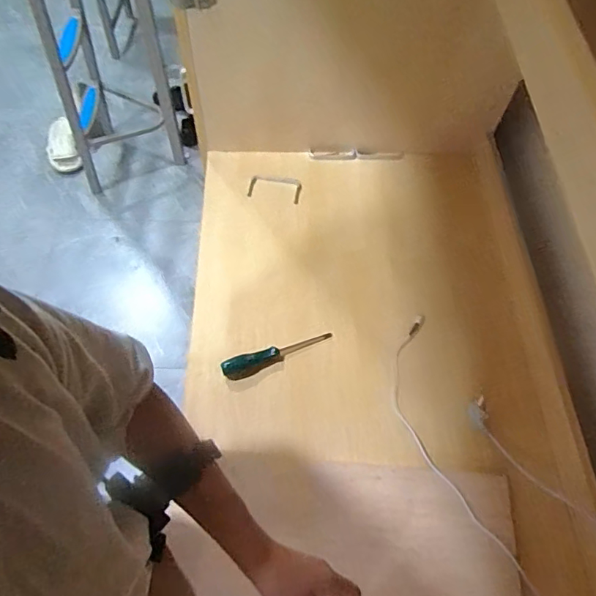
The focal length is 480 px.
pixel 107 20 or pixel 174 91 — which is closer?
pixel 174 91

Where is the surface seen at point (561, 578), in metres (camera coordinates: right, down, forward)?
(0.350, 0.373, 0.644)

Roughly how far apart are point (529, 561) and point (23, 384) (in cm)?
69.5

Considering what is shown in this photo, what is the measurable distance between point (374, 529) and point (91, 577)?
1.647ft

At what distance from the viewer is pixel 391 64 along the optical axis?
3.446 feet

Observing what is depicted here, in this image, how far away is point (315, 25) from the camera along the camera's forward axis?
1.017 meters

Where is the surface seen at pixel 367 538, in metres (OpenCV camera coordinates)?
(0.096, 0.333, 0.671)

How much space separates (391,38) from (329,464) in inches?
33.51

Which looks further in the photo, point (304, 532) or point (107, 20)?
point (107, 20)

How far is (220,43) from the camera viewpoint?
3.513 feet

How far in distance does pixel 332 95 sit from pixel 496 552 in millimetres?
968

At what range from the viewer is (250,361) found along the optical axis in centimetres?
79.7

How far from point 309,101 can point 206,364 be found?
27.80 inches

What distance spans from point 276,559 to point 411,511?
285mm

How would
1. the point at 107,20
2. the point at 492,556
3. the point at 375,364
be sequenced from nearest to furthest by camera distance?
the point at 492,556
the point at 375,364
the point at 107,20

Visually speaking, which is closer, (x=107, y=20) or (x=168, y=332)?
(x=168, y=332)

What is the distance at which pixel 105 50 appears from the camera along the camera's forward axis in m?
2.188

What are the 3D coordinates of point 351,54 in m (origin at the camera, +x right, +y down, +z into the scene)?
(0.116, -0.530, 1.055)

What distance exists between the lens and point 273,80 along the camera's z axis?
1.132 meters

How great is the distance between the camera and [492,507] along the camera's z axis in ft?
2.291

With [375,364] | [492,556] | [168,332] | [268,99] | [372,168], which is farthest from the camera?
[168,332]

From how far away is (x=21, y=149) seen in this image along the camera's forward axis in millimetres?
1998

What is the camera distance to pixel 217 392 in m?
0.779
